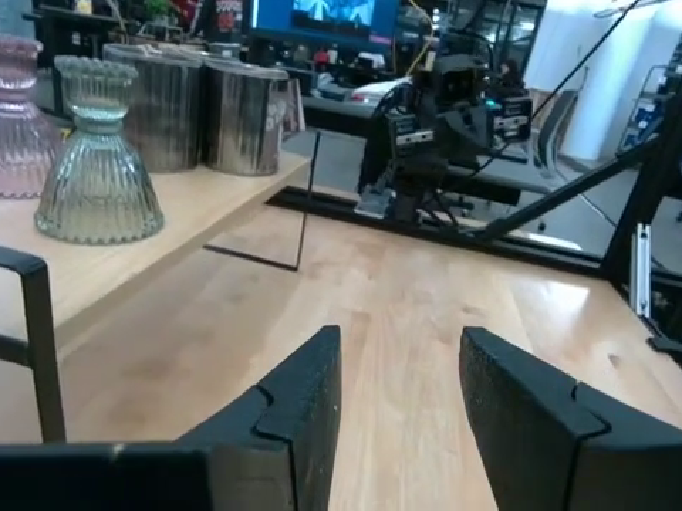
[request] Camera-to-green holder @ x=95, y=156 range (cm)?
[reply] 25.6 cm
[request] Report the depth value at pixel x=465, y=229. In cm, please.
[reply] 78.7 cm
[request] depth from camera for pixel x=503, y=104
In cm, please.
[reply] 57.7 cm
[request] Does pixel x=603, y=100 appear closer to the camera than pixel x=662, y=368 in this picture? (yes/no)
[reply] no
[request] Can you tell how far pixel x=309, y=232 is from the camera (cm)?
[reply] 72.0 cm
[request] Estimate depth: pixel x=345, y=110. In cm, please.
[reply] 108.2 cm
[request] how about pixel x=348, y=175, is it farther than 240 cm from the camera
(yes/no)
[reply] no
